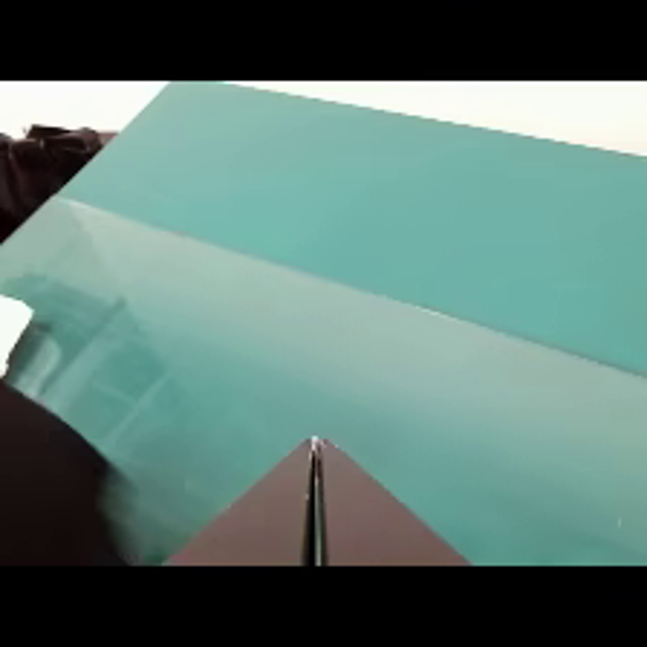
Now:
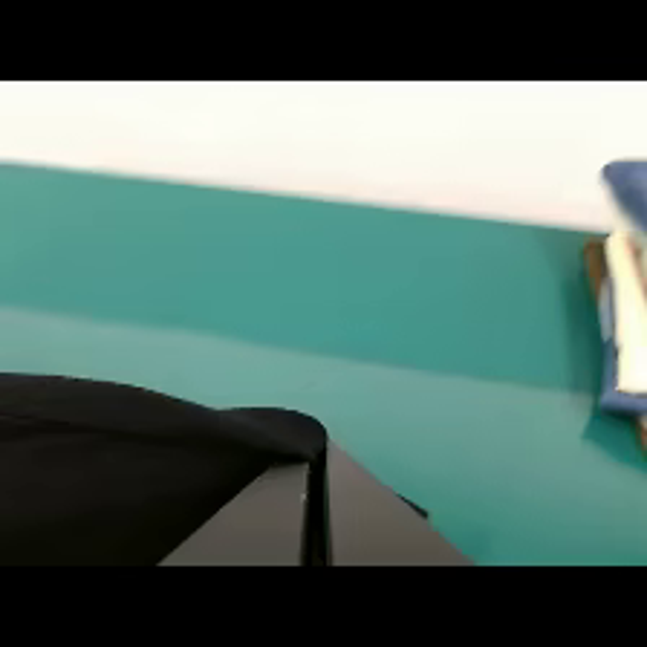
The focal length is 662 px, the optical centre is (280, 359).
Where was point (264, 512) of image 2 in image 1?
on the gripper
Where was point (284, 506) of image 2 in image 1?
on the gripper
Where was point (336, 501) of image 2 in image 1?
on the gripper
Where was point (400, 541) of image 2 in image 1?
on the gripper
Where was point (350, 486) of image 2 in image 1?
on the gripper
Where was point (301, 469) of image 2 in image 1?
on the gripper
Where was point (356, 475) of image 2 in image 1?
on the gripper
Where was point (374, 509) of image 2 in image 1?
on the gripper
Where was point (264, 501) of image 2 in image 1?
on the gripper
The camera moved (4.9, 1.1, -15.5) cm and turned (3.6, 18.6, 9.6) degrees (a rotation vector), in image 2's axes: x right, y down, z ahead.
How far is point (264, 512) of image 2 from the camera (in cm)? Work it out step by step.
Match in image 1: it moves with the camera, so can't triangulate
Depth ≈ 12.1 cm
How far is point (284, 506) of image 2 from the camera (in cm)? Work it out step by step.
Match in image 1: it moves with the camera, so can't triangulate
Depth ≈ 12.4 cm
